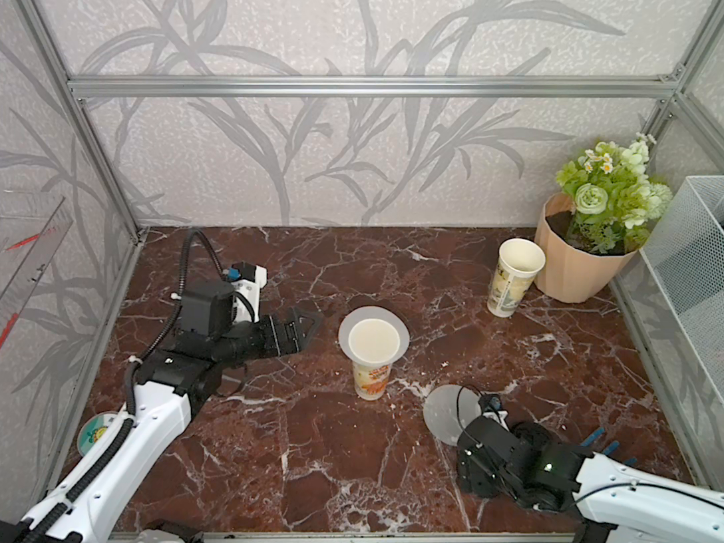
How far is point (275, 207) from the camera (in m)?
1.238
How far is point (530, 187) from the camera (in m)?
1.188
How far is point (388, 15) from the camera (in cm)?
88.2
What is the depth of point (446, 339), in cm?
103.1
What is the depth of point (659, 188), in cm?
87.7
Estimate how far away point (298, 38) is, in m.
0.915
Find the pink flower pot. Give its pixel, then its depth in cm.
(565, 271), 99.3 cm
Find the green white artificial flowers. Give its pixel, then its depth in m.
(615, 199), 0.879 m
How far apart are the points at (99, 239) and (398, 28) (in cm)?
79.6
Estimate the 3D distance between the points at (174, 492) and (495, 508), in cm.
54.4
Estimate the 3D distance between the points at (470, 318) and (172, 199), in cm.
76.4
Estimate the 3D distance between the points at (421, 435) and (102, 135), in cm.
90.1
